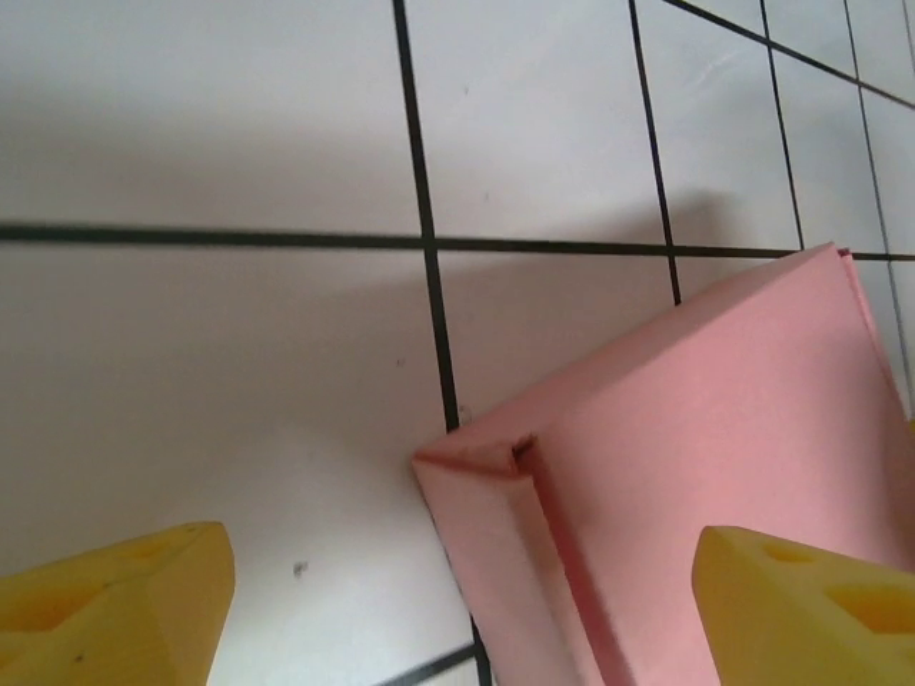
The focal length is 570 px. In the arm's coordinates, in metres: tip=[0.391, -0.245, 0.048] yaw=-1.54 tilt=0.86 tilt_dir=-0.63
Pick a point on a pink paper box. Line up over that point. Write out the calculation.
Pink paper box: at (745, 410)
Going straight down, the gripper lands at: (362, 526)
Gap right in the picture ≈ 0.080 m
Gap up in the picture ≈ 0.027 m
Picture right, in the arm's axes = (cos(yaw), sin(yaw)) = (cos(-1.54), sin(-1.54)) = (0.031, -1.000)
Picture up, in the arm's axes = (-sin(yaw), cos(yaw)) = (1.000, 0.031)
Move = gap right × picture right + gap up × picture up = 0.080 × (0.031, -1.000) + 0.027 × (1.000, 0.031) = (0.029, -0.079) m
Goal = tip + move = (0.391, -0.245) + (0.029, -0.079) = (0.420, -0.324) m
Length of the move = √(0.029² + (-0.079)²) = 0.084 m
Lined up before moving (within 0.02 m)? 0.084 ≥ 0.02, so no
